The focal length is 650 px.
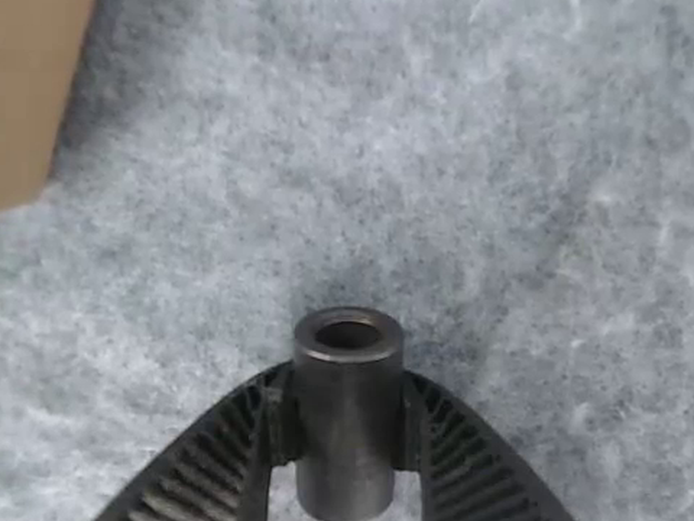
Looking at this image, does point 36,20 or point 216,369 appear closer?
point 36,20

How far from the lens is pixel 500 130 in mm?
120

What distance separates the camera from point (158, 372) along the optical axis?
12.8 centimetres

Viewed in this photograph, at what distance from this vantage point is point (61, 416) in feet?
0.42

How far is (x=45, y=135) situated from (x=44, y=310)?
0.03 meters

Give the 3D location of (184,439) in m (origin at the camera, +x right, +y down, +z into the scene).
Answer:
(-0.025, 0.027, 0.101)

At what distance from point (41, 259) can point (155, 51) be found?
1.74 inches

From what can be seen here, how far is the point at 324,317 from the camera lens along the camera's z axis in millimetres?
115

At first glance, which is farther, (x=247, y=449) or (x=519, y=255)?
(x=519, y=255)

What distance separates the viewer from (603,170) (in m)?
0.12

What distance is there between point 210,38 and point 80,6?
0.83 inches

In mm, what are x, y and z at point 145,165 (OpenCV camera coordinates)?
(-37, -17, 124)

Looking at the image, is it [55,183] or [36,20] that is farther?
[55,183]

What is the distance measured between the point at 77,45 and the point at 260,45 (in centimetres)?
3.1

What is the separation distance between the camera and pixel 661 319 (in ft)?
0.40

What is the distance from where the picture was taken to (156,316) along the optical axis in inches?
5.01

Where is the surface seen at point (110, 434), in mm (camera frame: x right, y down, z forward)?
(-46, 34, 130)

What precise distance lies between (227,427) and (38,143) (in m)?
0.06

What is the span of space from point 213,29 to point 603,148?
0.243 feet

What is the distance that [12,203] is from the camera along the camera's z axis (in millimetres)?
116

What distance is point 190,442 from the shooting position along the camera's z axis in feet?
0.33
